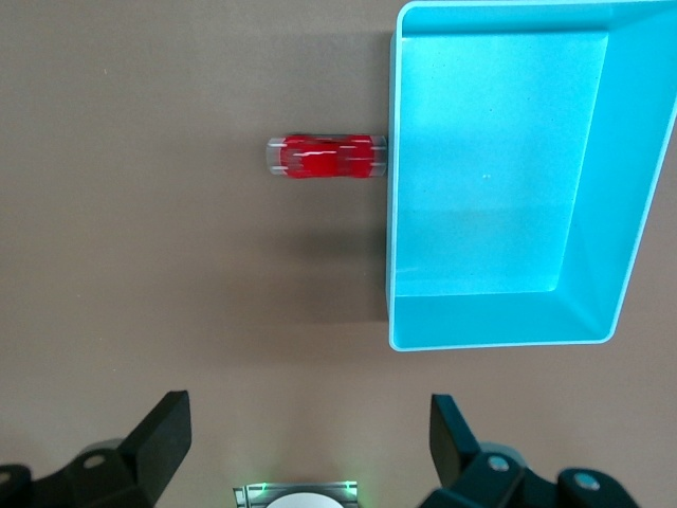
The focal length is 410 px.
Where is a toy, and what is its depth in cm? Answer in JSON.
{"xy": [323, 158], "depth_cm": 42.0}
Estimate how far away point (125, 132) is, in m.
0.434
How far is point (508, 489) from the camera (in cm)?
9.5
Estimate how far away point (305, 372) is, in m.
0.560
